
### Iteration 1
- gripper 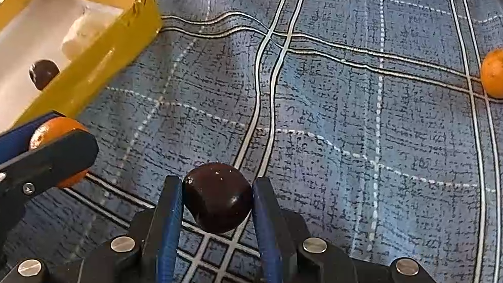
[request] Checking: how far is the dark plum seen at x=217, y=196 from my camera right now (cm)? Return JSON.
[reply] {"estimate_cm": 11.0}

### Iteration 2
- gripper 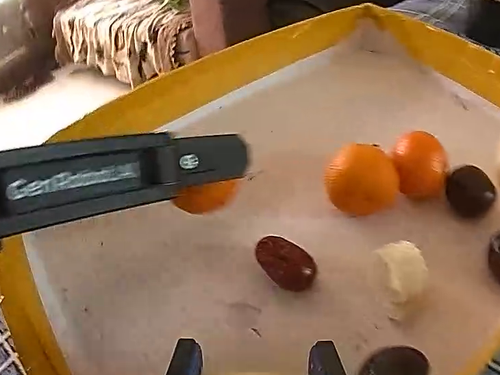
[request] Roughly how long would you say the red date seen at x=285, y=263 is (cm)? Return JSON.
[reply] {"estimate_cm": 3.2}
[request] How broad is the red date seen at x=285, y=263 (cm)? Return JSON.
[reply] {"estimate_cm": 1.9}
